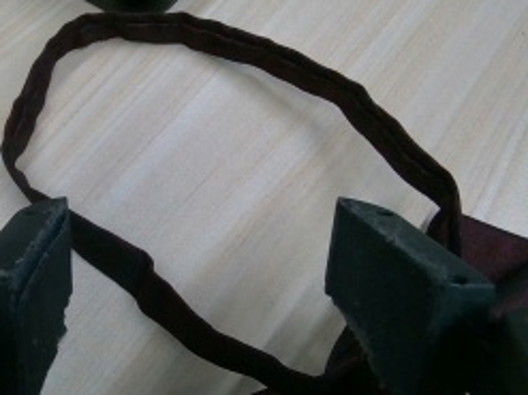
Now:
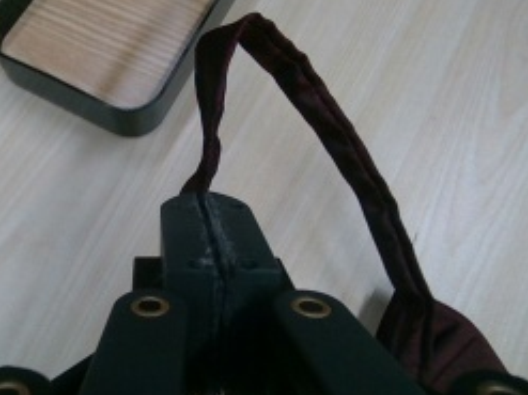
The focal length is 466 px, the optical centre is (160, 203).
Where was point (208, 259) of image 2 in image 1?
on the gripper
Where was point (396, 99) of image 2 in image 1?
[474, 8]
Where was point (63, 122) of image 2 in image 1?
out of view
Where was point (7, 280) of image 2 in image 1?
out of view
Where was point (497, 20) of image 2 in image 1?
out of view
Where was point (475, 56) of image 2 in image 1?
out of view
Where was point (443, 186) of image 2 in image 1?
out of view
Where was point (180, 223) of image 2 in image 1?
on the gripper
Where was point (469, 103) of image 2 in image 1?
out of view
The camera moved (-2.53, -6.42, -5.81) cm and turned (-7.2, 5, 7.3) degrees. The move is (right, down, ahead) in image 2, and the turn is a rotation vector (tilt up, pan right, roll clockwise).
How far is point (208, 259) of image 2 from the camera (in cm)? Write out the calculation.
In image 1: it moves with the camera, so can't triangulate
Depth by eye: about 8.7 cm
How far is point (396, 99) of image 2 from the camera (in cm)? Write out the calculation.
In image 1: (474, 8)
Lens distortion: small
Corrected for the turn = (474, 8) rotated by (7.2, -5, -7.3) degrees = (406, -90)
Shift in y = -90 - 99 = -189 px
Pixels from centre = -90 - 203 = -293 px
Depth = (focal length * move down - pixels from centre * move ahead) / shift = (466 * (-6.42) - (-293) * (-5.81)) / (-189) = (-2991.72 - 1702.33) / (-189) = -4694.05 / (-189) = 24.8 cm
